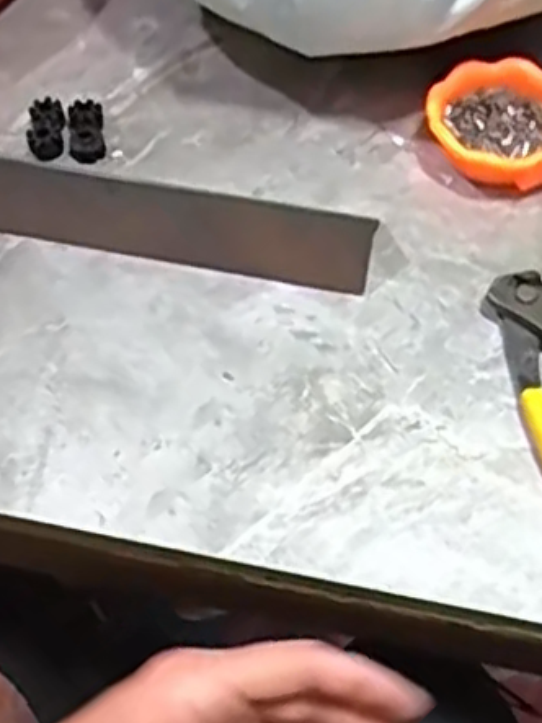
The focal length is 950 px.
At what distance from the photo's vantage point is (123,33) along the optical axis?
60.0 centimetres

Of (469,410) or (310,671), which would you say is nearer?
(310,671)

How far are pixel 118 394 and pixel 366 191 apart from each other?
17.4cm

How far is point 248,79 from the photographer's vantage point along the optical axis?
0.581 m

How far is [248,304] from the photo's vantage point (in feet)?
1.559

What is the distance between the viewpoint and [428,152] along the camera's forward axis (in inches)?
21.08

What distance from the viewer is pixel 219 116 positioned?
1.819 feet

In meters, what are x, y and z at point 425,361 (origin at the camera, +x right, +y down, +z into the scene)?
(0.073, 0.000, 0.454)

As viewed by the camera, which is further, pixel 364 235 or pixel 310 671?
pixel 364 235

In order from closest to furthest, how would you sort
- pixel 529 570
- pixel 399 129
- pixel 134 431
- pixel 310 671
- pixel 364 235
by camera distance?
pixel 310 671 < pixel 529 570 < pixel 134 431 < pixel 364 235 < pixel 399 129

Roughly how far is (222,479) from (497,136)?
0.248m

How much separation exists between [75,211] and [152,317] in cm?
7.8

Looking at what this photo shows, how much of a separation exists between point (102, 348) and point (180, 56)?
218 millimetres

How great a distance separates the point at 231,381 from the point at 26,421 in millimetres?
96

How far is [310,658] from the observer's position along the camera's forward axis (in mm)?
323

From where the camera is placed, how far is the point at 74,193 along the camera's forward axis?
50.6 centimetres

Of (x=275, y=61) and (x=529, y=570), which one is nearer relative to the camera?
(x=529, y=570)

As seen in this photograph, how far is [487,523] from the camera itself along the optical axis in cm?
40.6

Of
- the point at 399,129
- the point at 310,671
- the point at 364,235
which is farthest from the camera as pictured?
the point at 399,129

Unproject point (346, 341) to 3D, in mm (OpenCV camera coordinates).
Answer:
(36, -9, 461)

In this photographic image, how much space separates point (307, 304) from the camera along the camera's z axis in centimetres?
47.6

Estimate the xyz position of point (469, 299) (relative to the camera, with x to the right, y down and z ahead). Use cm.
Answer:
(9.8, -3.0, 47.6)

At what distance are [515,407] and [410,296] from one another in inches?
3.12
